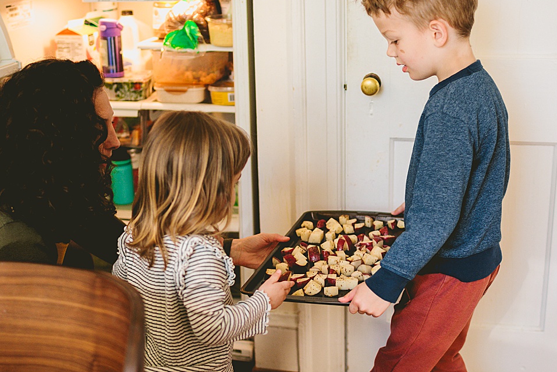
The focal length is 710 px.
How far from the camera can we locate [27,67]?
152 cm

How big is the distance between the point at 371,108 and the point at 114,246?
0.80m

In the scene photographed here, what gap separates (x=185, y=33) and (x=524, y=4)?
3.33 ft

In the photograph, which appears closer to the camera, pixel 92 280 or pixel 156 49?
pixel 92 280

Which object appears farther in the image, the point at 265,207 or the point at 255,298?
the point at 265,207

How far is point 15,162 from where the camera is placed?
1.43m

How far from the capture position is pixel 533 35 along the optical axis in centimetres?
185

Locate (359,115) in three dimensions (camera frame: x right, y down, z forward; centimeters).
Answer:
(23, -20, 202)

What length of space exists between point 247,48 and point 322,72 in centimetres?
25

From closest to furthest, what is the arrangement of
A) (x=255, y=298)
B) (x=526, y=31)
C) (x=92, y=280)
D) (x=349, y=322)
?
(x=92, y=280), (x=255, y=298), (x=526, y=31), (x=349, y=322)

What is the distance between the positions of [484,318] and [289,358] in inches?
24.2

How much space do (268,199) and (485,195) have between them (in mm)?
798

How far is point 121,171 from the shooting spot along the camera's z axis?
260 centimetres

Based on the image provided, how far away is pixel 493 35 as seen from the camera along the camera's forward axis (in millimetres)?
1870

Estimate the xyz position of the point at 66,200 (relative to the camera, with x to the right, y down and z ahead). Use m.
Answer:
(-0.43, 0.03, 1.46)

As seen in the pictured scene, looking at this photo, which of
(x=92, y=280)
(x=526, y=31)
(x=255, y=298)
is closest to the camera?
(x=92, y=280)

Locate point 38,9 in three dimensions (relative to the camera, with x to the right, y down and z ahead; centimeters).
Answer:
(-83, -61, 247)

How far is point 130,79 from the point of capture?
2.44 meters

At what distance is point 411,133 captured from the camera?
6.53 ft

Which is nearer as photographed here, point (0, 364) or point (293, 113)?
point (0, 364)

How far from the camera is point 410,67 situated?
1.51 meters

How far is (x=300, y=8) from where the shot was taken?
1940 millimetres

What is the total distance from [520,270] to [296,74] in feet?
2.77
